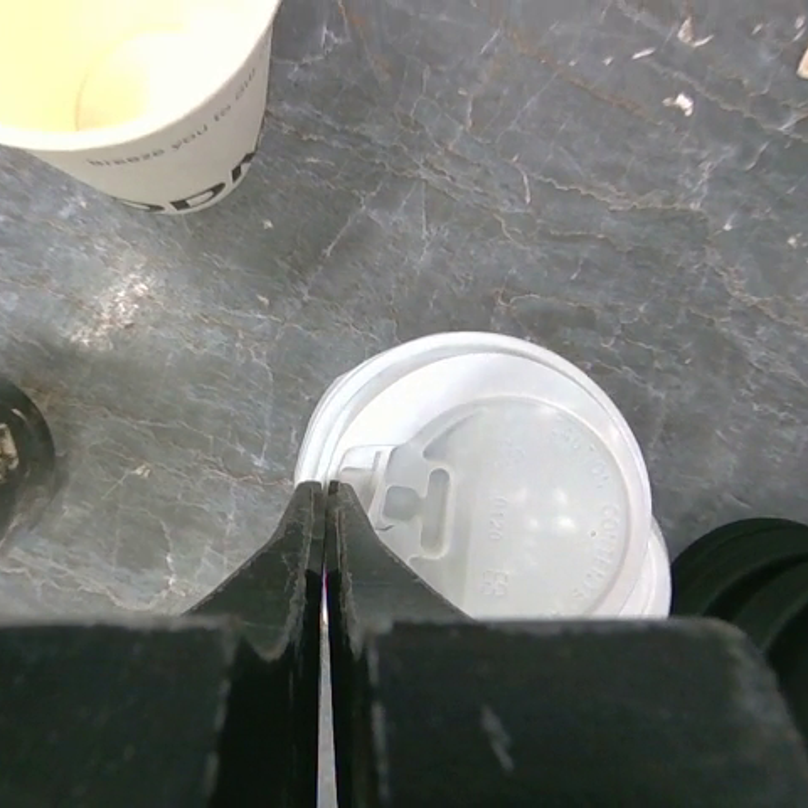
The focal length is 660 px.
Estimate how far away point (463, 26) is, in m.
0.230
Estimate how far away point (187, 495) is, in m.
0.233
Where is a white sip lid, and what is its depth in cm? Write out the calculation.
Pixel: (494, 467)
Edge pixels: (363, 365), (636, 582)
Span in the image = sqrt((636 - 363)^2 + (582 - 365)^2) = 349 px
Physical span ≈ 8.6 cm
Depth = focal length * physical span / span in the image = 660 * 8.6 / 349 = 16.3 cm
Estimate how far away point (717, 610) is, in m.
0.210
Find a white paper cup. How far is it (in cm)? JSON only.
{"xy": [138, 96], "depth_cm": 21.9}
